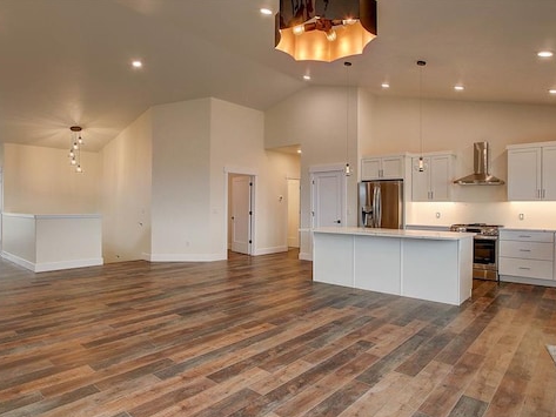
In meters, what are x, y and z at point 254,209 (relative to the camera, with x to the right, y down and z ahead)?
(-0.57, 0.03, 8.82)

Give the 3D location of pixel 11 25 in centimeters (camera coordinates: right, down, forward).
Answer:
(-351, -241, 474)

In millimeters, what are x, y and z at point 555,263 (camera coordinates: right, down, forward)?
(4104, 820, 5565)

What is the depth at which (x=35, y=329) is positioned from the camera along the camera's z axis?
3528mm

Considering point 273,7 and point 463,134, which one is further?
point 463,134

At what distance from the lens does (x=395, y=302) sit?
4.62 m

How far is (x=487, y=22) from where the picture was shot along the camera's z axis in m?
3.64

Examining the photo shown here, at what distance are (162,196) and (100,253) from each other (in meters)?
1.67

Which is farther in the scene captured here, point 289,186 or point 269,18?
point 289,186

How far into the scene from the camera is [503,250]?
5.94m

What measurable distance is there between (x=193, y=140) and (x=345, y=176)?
3291 mm

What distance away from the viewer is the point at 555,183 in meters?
5.74

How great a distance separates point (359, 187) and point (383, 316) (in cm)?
386

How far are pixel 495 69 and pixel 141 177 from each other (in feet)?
22.9

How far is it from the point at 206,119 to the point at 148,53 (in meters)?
2.03

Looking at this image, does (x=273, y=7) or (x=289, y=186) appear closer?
(x=273, y=7)

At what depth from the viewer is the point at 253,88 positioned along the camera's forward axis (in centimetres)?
764

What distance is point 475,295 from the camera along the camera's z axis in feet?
16.7

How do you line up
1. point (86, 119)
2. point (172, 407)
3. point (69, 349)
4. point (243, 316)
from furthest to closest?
point (86, 119)
point (243, 316)
point (69, 349)
point (172, 407)

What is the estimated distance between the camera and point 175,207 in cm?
781

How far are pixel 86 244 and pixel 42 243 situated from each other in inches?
29.2

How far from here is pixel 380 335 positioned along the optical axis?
347 centimetres

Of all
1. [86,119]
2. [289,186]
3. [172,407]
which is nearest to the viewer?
[172,407]
